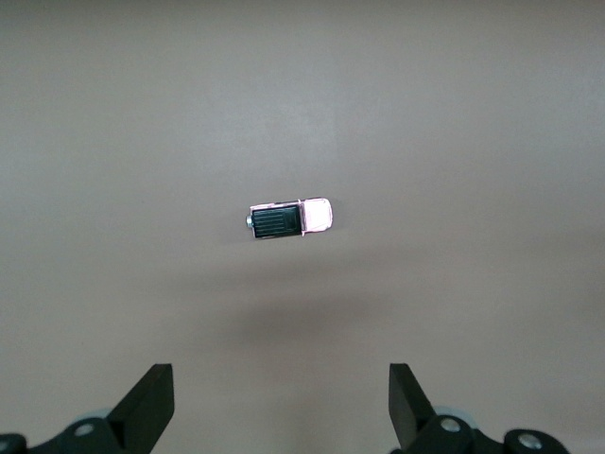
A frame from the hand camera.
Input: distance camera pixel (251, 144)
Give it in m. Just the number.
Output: 0.579
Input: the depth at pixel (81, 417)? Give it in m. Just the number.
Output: 0.623
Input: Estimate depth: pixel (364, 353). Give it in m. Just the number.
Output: 0.630
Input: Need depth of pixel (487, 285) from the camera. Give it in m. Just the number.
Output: 0.625
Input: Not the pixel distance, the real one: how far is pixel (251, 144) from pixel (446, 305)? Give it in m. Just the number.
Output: 0.422
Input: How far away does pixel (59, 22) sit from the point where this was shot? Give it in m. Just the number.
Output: 0.544
